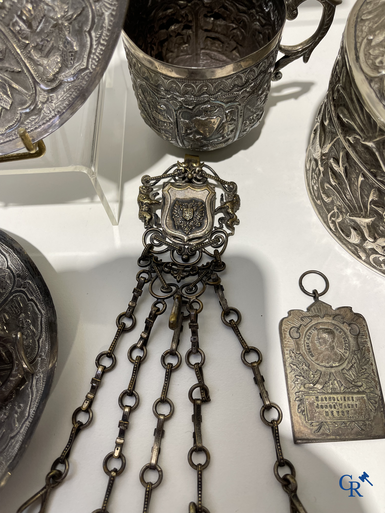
- What distance is the brass lion figure located at x=147, y=205 from the camera at? A rough figure will do.
- Around 10 in.
- Exceeds 0.9 in in width: the brass lion figure located at x=147, y=205?
- No.
